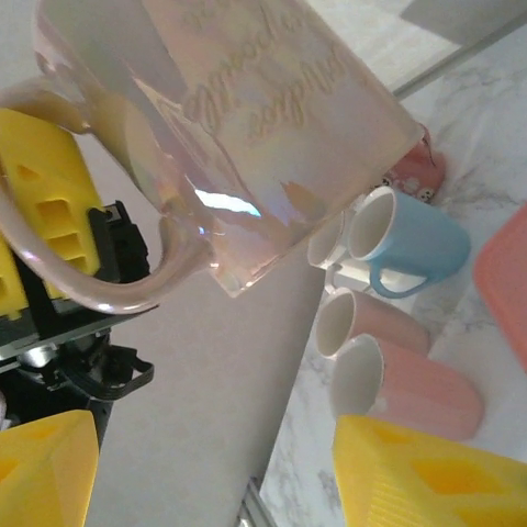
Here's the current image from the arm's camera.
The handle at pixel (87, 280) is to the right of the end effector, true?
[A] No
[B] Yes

A

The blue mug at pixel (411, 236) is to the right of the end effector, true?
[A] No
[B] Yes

B

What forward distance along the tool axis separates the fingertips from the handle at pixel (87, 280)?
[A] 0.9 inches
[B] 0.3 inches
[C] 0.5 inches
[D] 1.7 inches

D

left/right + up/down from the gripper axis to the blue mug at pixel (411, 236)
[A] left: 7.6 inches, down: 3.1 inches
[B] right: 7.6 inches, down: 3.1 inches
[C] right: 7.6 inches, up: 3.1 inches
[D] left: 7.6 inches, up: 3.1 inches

B

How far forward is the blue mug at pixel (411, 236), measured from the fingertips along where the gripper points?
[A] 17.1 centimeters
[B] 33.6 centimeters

B

